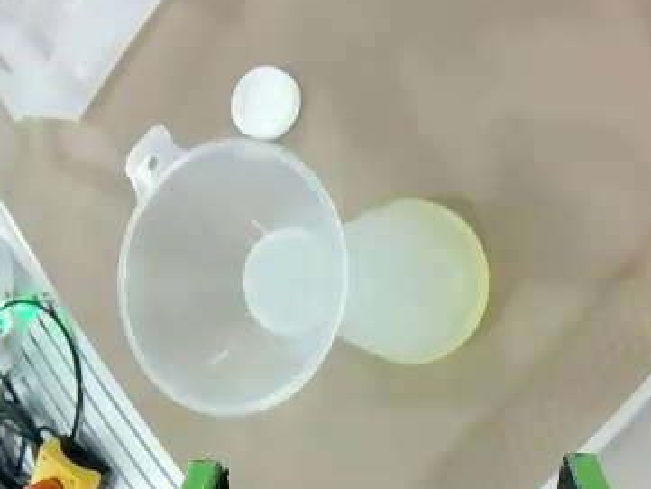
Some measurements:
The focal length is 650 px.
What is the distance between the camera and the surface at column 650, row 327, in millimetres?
356 millimetres
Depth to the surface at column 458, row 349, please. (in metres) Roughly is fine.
0.41 metres
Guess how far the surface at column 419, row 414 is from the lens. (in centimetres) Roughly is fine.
42 centimetres
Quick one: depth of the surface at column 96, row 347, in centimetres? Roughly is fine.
56 centimetres
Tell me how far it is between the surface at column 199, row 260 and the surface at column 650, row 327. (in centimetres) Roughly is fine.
26 centimetres
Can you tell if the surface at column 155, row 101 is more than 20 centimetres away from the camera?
yes
